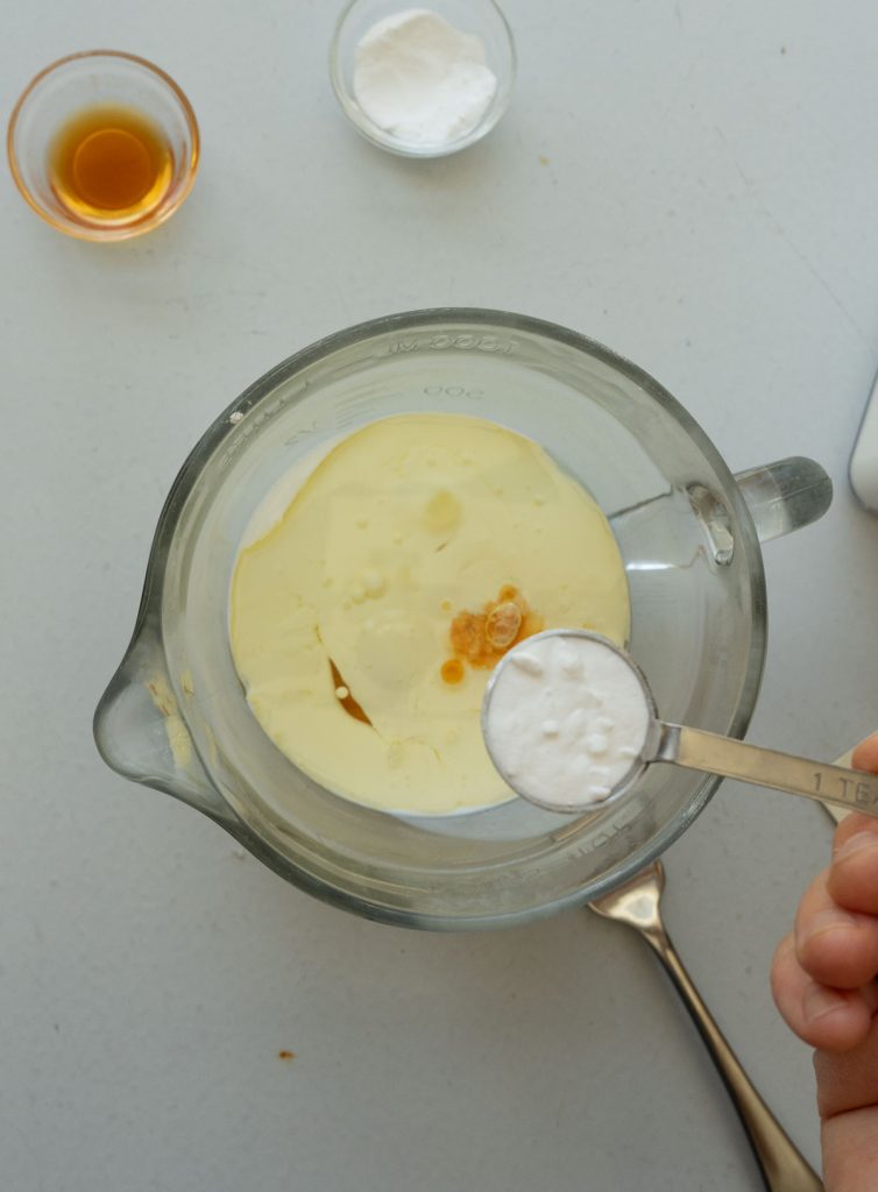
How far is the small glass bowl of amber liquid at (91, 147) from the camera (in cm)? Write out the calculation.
Endpoints: (6, 145), (200, 145)
Physical size ≈ 5.2 cm
Size in pixels = 200 - 6 = 194 px
Focal length ≈ 1260 px
Distance from the camera = focal length · physical size / size in pixels = 1260 · 5.2 / 194 = 33.8 cm
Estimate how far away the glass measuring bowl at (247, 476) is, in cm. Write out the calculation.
Endpoints: (185, 457), (742, 735)
Physical size ≈ 14.7 cm
Size in pixels = √((742 - 185)² + (735 - 457)²) = 623 px
Distance from the camera = focal length · physical size / size in pixels = 1260 · 14.7 / 623 = 29.7 cm
